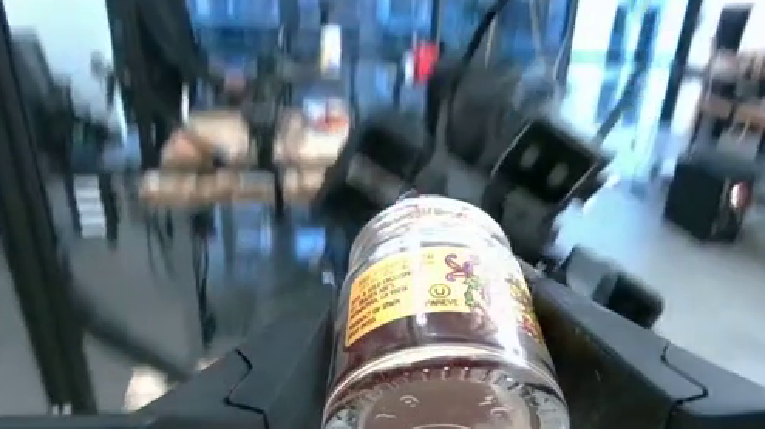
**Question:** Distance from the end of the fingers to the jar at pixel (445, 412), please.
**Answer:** 3.1 cm

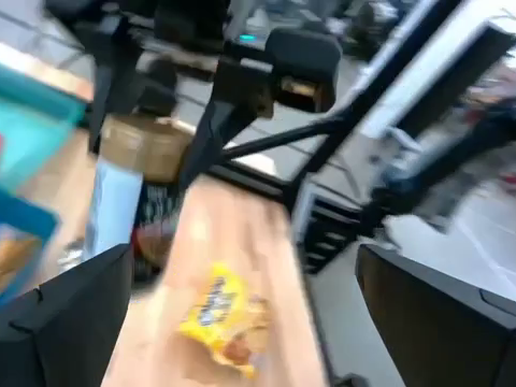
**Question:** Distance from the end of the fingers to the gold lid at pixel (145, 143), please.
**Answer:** 10.6 cm

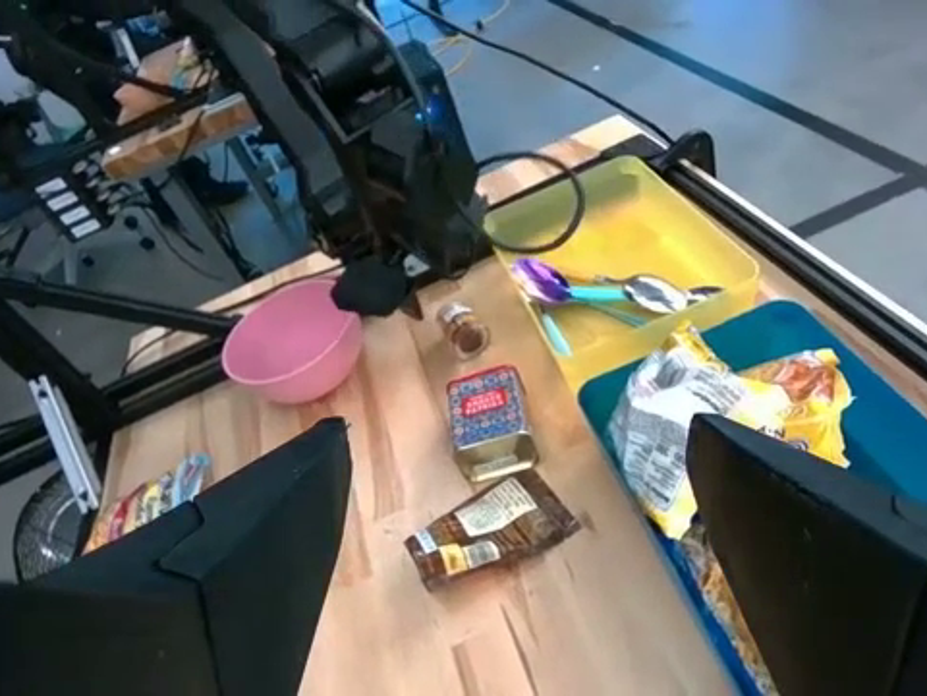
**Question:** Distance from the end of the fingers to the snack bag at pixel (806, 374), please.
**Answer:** 38.3 cm

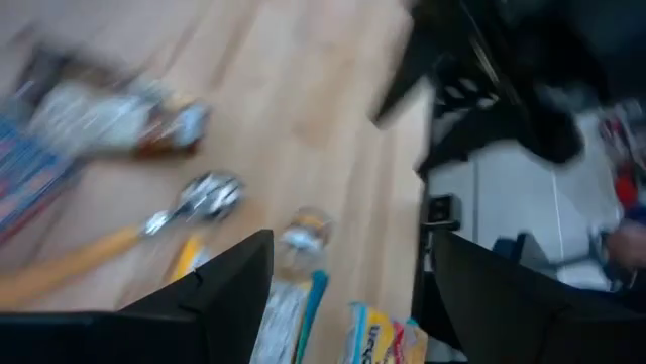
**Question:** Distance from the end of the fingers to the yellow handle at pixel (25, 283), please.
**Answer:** 20.7 cm

